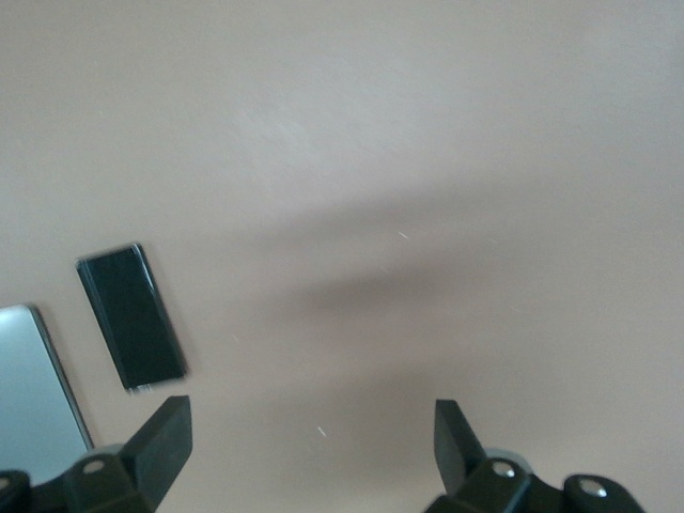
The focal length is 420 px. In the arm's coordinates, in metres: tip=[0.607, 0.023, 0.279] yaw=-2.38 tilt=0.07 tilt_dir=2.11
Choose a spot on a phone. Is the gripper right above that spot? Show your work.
Phone: pixel (122, 291)
Spot straight below the gripper: (335, 266)
Error right in the picture ≈ -0.231 m
Error up in the picture ≈ -0.023 m
Picture right, in the arm's axes = (cos(yaw), sin(yaw)) = (cos(-2.38), sin(-2.38)) = (-0.724, -0.690)
Picture up, in the arm's axes = (-sin(yaw), cos(yaw)) = (0.690, -0.724)
Move = error right × picture right + error up × picture up = -0.231 × (-0.724, -0.690) + (-0.023) × (0.690, -0.724) = (0.151, 0.176) m
Target = tip + move = (0.607, 0.023) + (0.151, 0.176) = (0.758, 0.199) m
Distance to move = √(0.151² + 0.176²) = 0.232 m
Lined up (within 0.02 m)? 0.232 ≥ 0.02, so no
